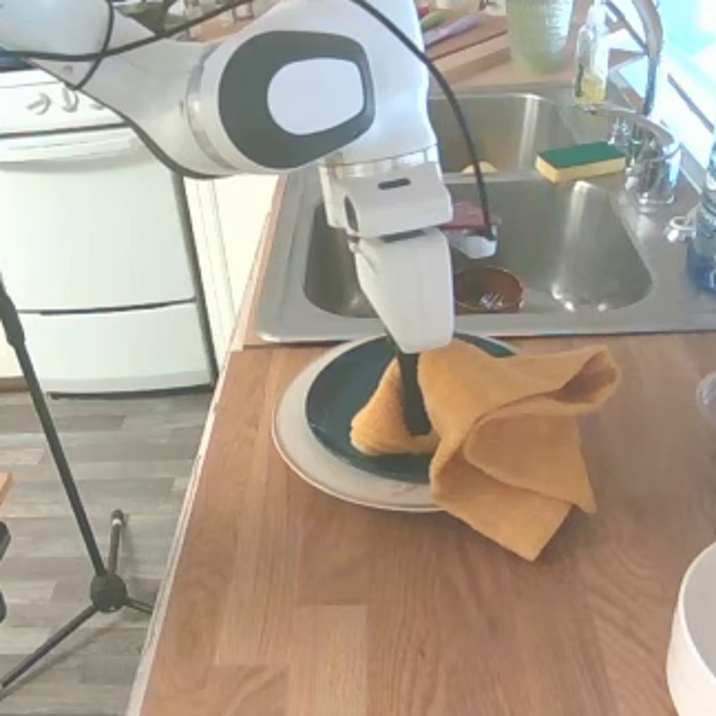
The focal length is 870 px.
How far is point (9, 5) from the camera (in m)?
0.502
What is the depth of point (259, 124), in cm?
53.2
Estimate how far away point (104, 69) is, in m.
0.595
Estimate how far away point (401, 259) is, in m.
0.566
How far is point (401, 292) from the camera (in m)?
0.567
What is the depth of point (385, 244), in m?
0.573
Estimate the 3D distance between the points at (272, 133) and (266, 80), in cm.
3.2
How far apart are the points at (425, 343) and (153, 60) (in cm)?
27.7
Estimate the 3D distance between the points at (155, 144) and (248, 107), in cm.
13.2
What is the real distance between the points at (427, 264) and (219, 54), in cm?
18.8
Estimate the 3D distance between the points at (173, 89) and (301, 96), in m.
0.106
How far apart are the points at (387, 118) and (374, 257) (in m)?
0.098
